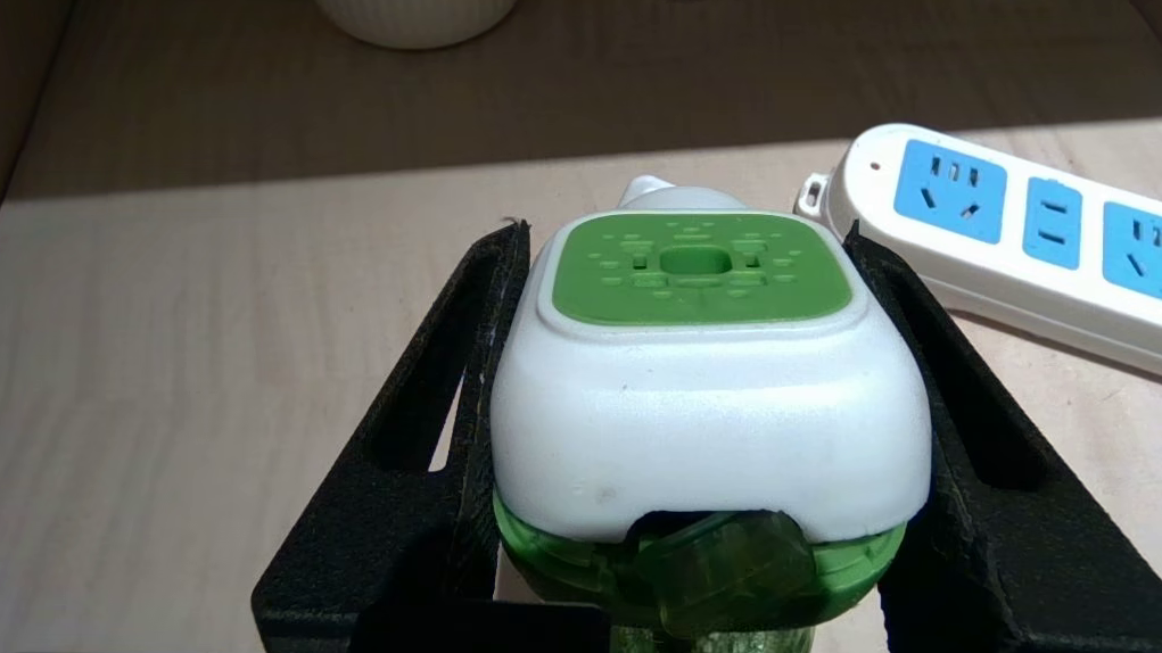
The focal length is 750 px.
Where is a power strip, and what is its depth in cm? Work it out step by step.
Pixel: (1086, 257)
Endpoints: (1060, 345), (1109, 187)
Size in pixels = √((1109 - 1060)² + (345 - 187)²) = 165 px
Actual size ≈ 5.4 cm
Depth = focal length · actual size / size in pixels = 750 · 5.4 / 165 = 24.5 cm
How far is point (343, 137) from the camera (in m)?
0.27
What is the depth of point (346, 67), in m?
0.29
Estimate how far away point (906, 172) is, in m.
0.24
